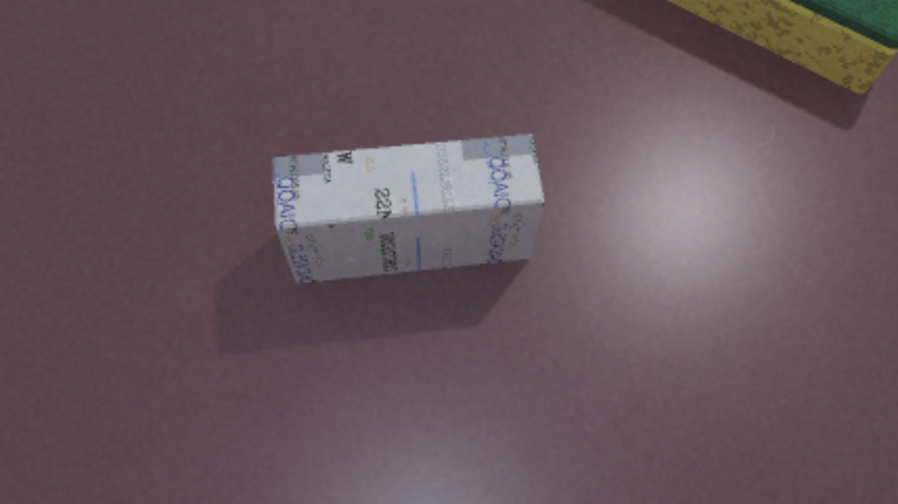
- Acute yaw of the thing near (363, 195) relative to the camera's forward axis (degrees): 81 deg
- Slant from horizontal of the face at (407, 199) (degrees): 0 deg
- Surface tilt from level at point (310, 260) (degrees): 90 deg
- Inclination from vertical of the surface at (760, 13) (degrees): 0 deg
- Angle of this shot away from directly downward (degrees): 23 deg
